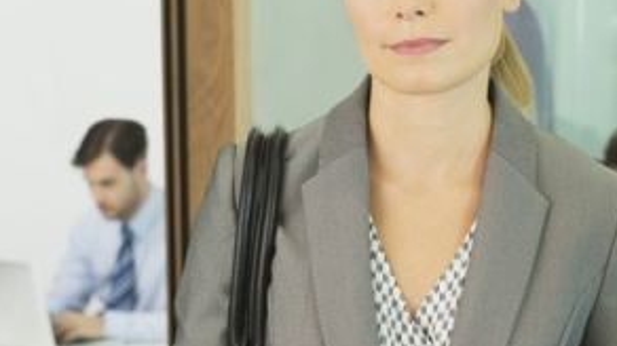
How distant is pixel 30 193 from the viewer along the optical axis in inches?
254

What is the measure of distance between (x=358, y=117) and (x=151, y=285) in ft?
11.1

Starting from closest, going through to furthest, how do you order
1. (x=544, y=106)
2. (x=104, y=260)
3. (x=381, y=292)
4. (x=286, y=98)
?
(x=381, y=292), (x=286, y=98), (x=544, y=106), (x=104, y=260)

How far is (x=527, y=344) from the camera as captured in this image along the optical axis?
5.71ft

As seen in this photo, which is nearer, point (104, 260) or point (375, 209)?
point (375, 209)

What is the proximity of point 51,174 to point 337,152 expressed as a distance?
479cm

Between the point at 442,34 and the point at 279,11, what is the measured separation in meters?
1.14

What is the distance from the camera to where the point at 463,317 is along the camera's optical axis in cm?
174

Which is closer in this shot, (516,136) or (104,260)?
(516,136)

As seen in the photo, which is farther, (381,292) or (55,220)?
(55,220)

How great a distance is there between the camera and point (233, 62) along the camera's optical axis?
274 cm

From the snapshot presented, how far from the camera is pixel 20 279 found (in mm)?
4575

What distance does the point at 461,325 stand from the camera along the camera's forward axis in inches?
68.4

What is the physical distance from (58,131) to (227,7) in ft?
12.5

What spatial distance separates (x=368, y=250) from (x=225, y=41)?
1.03 metres

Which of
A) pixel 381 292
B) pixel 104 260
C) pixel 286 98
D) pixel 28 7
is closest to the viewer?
pixel 381 292

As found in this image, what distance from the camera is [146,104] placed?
644cm

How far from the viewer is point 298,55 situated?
290 cm

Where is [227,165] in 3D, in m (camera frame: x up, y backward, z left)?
(0.01, -1.82, 0.09)

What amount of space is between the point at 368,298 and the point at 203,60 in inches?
42.8

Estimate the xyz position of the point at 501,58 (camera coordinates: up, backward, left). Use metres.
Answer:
(0.14, -1.92, -0.23)

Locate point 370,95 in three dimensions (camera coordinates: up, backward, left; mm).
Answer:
(89, -1861, -72)

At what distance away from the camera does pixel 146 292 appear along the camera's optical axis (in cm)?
511
